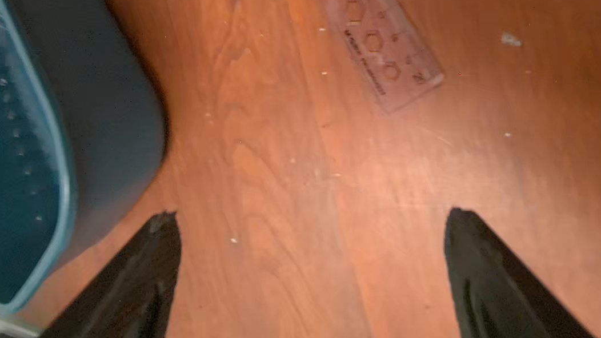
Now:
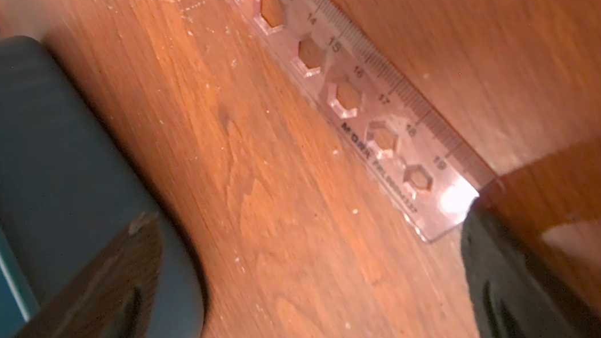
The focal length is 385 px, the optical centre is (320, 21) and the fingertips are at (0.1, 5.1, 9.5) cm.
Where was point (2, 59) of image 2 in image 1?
out of view
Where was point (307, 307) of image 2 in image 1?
[261, 149]
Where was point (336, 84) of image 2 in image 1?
[348, 1]
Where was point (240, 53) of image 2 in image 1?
out of view
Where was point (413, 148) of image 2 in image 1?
[393, 50]
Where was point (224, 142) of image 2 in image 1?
[227, 17]
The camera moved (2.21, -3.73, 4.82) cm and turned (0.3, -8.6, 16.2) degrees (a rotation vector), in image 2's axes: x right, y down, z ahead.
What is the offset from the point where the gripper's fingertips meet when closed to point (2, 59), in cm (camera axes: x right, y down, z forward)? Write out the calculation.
Same point in image 1: out of view, so can't triangulate
Depth by eye ≈ 22.9 cm
Right of the camera ≈ -19.0 cm
Down from the camera ≈ 2.1 cm
Offset = (right, down, depth) - fingertips = (-19.0, 2.1, 22.9) - (0.1, 5.1, 9.5) = (-19.1, -3.0, 13.4) cm
Between the fingers? no
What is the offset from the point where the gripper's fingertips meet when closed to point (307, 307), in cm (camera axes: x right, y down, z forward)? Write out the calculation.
Same point in image 1: (261, 149)
Lens distortion: small
Corrected for the turn = (261, 149) rotated by (-0.3, 8.6, -16.2) degrees = (357, 154)
Parallax in y = 154 - 307 = -153 px
Pixels from centre = 154 - 21 = 133 px
Depth = (focal length * move down - pixels from centre * move ahead) / parallax = (385 * (-3.73) - 133 * 4.82) / (-153) = (-1436.05 - 641.06) / (-153) = -2077.11 / (-153) = 13.6 cm
Right of the camera ≈ -0.5 cm
Down from the camera ≈ 9.5 cm
Offset = (right, down, depth) - fingertips = (-0.5, 9.5, 13.6) - (0.1, 5.1, 9.5) = (-0.6, 4.4, 4.1) cm
Between the fingers? no
